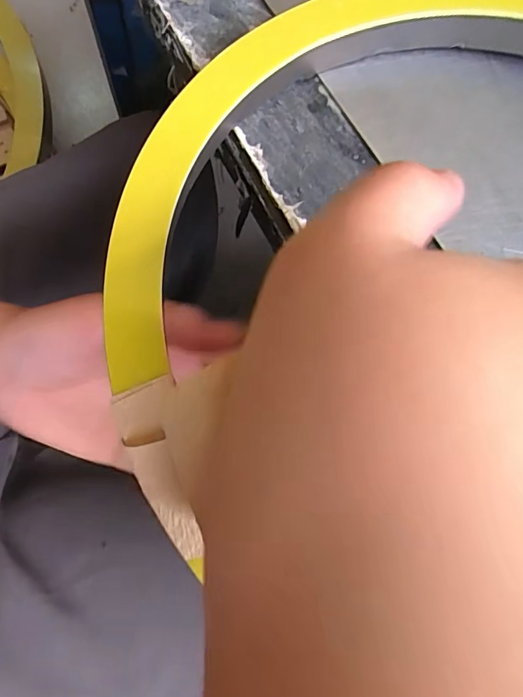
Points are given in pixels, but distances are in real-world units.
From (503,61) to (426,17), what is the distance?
0.04 m

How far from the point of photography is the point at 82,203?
1.154 feet

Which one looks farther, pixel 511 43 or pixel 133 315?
pixel 511 43

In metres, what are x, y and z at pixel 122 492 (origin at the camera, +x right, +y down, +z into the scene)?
(-0.104, 0.099, 0.346)

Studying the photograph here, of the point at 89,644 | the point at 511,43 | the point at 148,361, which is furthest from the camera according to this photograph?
the point at 89,644

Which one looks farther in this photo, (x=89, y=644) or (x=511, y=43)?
(x=89, y=644)

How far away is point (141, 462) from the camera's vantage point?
0.421 ft

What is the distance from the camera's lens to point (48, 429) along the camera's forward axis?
0.21 m

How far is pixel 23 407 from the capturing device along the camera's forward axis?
206 mm

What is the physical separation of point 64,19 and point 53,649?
1.18 meters

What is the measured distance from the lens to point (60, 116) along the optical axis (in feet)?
2.99

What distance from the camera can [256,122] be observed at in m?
0.17

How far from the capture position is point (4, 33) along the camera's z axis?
26.74 inches

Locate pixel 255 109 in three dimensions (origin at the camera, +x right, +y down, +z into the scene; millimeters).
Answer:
(-3, -90, 163)

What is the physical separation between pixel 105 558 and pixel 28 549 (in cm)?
5.2

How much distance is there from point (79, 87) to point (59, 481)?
874 mm

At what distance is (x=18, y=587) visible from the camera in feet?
0.96

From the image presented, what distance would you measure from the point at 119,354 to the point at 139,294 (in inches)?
0.74

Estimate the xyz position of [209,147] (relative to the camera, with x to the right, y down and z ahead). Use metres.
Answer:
(-0.018, -0.070, 0.150)

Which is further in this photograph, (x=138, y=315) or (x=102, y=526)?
(x=102, y=526)

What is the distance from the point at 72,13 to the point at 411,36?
3.602ft

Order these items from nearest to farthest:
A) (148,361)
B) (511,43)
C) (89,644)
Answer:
1. (148,361)
2. (511,43)
3. (89,644)

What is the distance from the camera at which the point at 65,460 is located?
0.37 m
